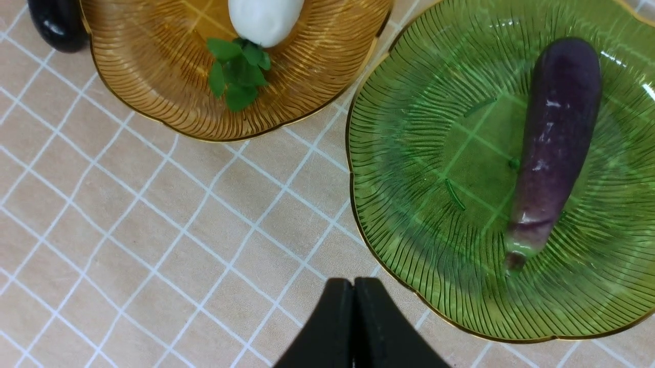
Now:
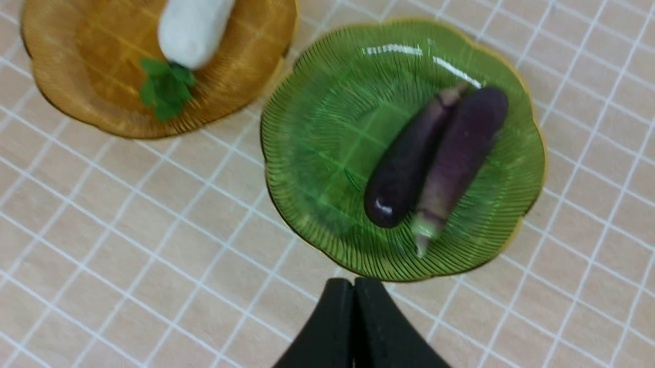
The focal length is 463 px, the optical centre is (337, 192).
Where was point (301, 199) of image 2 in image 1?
[391, 215]
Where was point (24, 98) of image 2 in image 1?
[93, 76]
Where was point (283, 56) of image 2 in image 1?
[378, 34]
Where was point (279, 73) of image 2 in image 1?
[373, 55]
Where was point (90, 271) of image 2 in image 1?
[163, 277]
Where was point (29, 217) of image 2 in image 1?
[100, 214]
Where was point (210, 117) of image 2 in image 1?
[289, 111]
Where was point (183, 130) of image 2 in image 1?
[258, 126]
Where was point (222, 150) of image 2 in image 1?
[302, 149]
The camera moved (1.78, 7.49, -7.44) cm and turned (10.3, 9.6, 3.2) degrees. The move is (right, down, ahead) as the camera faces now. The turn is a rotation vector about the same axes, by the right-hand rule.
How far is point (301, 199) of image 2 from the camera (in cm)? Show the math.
Match in image 1: (391, 215)
Lens distortion: small
Without the rotation = (391, 215) rotated by (-10.3, -9.6, -3.2) degrees = (317, 299)
Shift in y = 299 - 199 = 100 px
Pixels from centre = 299 - 192 = 107 px
Depth = (focal length * move down - pixels from centre * move ahead) / shift = (463 * 7.49 - 107 * (-7.44)) / 100 = (3467.87 - (-796.08)) / 100 = 4263.95 / 100 = 42.6 cm
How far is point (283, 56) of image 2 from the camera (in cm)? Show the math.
Match in image 1: (378, 34)
Lens distortion: small
Without the rotation = (378, 34) rotated by (-10.3, -9.6, -3.2) degrees = (294, 123)
Shift in y = 123 - 56 = 67 px
Pixels from centre = 123 - 192 = -69 px
Depth = (focal length * move down - pixels from centre * move ahead) / shift = (463 * 7.49 - (-69) * (-7.44)) / 67 = (3467.87 - 513.36) / 67 = 2954.51 / 67 = 44.1 cm
